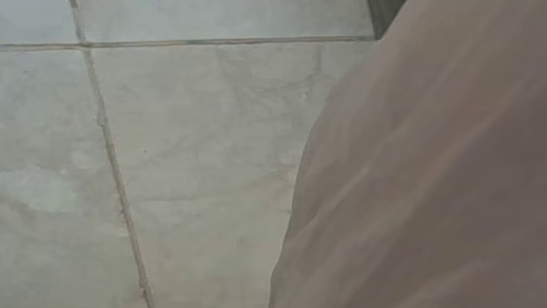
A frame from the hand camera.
What's the camera's distance to the point at (106, 178), in inches?
=> 14.6 in
Distance between the point at (91, 84) and the point at (114, 243) please
(in inches)
=> 4.3 in
Quick check: how far is the point at (76, 33) from the point at (190, 223), in inches?
=> 5.1 in
Looking at this photo, what's the depth of the point at (21, 304), in inches?
=> 16.8 in
Estimate the distance that separates the point at (21, 304) and the point at (106, 178). (in inches)
=> 4.9 in
Need the farther of the point at (190, 223) and the point at (91, 84) from the camera.
=> the point at (190, 223)
depth check: the point at (289, 102) beyond the point at (114, 243)?
=> nope
